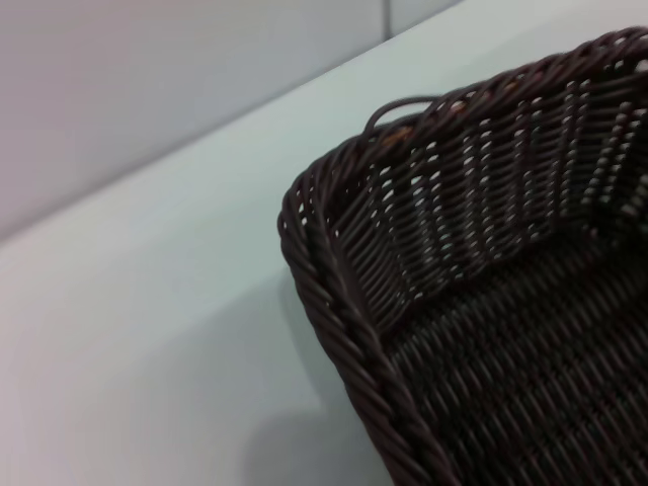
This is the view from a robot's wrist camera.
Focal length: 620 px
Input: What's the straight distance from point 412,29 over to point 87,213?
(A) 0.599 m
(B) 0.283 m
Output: (B) 0.283 m
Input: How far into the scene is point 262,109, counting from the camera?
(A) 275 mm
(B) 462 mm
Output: (B) 462 mm
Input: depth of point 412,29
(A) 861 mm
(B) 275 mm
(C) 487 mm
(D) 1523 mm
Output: (C) 487 mm
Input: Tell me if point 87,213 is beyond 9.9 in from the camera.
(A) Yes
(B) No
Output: (A) Yes
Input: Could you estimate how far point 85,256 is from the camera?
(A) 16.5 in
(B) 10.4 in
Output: (A) 16.5 in
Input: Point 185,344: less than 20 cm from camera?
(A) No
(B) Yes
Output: (A) No
